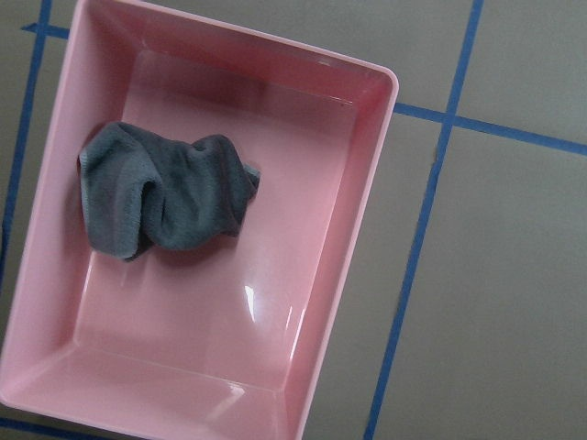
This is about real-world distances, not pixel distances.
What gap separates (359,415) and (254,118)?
326mm

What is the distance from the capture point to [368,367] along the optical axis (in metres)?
0.443

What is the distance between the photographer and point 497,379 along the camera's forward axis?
0.447 meters

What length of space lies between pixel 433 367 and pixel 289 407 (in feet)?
0.521

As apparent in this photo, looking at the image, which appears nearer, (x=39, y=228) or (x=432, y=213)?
(x=39, y=228)

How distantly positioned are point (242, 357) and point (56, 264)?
0.197m

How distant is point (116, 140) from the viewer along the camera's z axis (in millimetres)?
355

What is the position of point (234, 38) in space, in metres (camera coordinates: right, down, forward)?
(-0.047, -0.142, 0.332)

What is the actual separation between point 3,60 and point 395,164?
0.396 m

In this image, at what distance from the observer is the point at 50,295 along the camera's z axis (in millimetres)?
371

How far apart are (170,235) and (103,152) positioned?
3.46 inches

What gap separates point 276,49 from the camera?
1.090ft

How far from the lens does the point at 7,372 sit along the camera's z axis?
0.336 meters

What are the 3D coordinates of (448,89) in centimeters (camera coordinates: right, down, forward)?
(15.2, -12.8, 42.0)

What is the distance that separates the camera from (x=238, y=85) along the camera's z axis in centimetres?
41.3

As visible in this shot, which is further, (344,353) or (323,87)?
(344,353)

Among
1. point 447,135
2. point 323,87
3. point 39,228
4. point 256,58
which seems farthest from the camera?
point 447,135

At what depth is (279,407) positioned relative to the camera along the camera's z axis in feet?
1.356

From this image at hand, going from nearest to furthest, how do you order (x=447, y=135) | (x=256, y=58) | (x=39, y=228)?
(x=39, y=228), (x=256, y=58), (x=447, y=135)

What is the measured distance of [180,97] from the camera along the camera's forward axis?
1.352 feet

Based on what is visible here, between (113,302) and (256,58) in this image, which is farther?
(113,302)

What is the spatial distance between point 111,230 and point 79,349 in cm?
15.4

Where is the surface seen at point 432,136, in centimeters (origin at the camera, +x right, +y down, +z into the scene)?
(13.8, -8.3, 42.4)
